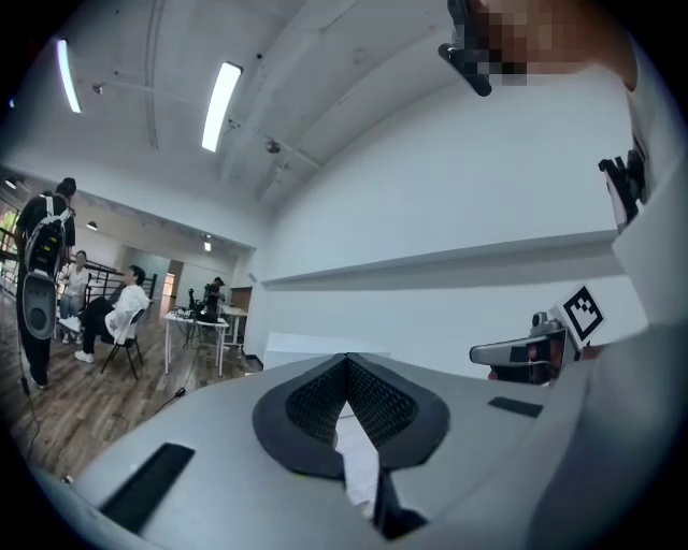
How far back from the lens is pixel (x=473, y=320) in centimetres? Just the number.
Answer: 66
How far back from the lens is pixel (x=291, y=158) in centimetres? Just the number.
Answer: 194
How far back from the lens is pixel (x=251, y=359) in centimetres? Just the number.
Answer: 253
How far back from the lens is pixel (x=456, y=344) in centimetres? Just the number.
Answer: 69
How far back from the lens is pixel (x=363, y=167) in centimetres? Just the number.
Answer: 134
